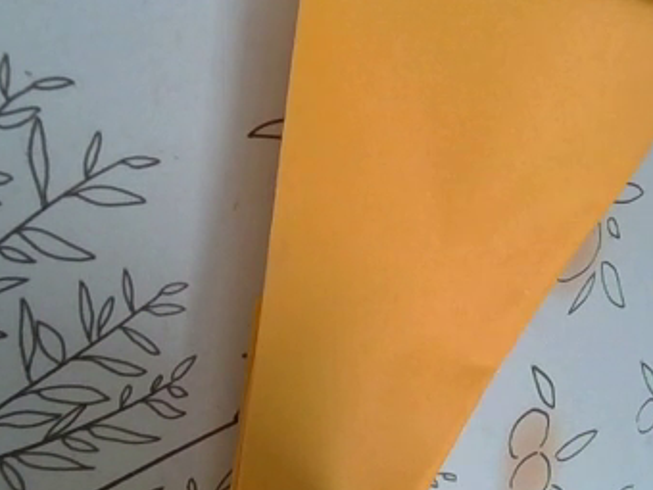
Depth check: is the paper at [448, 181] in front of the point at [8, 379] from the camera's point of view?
no
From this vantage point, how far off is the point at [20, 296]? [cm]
Somewhere near 6.7 cm.
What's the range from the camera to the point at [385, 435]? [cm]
The depth is 9.2 cm.
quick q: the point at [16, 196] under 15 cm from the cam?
yes
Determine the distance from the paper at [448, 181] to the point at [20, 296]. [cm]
Best guess: 4.8 cm.
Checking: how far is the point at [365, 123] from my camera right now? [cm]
Maybe 8.2 cm.
